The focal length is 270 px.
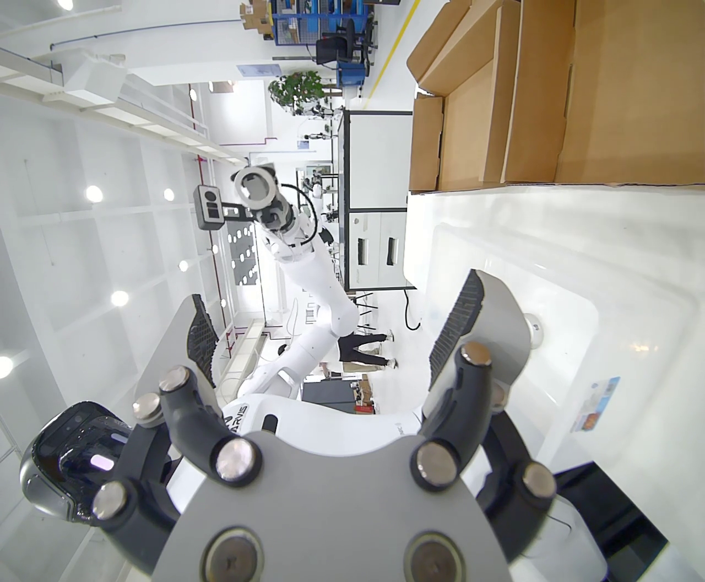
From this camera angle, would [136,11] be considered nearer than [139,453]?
No

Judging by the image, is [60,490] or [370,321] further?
[370,321]

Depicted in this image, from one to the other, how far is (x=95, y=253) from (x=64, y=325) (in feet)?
3.48

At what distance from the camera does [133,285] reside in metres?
4.33

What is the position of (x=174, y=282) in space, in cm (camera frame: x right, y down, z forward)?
(-326.9, -3.3, 530.8)

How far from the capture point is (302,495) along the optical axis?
5.2 centimetres

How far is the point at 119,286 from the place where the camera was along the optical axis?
4.09 metres

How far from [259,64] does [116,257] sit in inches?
138.60

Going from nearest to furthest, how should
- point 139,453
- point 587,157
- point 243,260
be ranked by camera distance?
point 139,453, point 587,157, point 243,260

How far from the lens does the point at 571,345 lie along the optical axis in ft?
0.93

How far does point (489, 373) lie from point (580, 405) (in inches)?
7.43

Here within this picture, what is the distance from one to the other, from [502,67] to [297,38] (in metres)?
4.32

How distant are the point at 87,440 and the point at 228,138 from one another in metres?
6.93

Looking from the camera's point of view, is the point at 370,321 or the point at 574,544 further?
the point at 370,321

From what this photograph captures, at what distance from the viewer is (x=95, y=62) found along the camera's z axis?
9.173 ft

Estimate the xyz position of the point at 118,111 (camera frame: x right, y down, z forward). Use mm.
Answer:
(-2949, -2347, 3407)

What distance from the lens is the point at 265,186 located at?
0.36m

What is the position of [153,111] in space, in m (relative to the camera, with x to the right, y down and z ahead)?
(-3.012, -2.852, 4.202)

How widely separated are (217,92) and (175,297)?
4506 mm

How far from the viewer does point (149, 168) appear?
15.163ft

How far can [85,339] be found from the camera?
3.52 m

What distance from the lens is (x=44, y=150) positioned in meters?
2.96

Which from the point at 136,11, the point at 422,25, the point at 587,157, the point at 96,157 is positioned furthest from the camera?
the point at 96,157
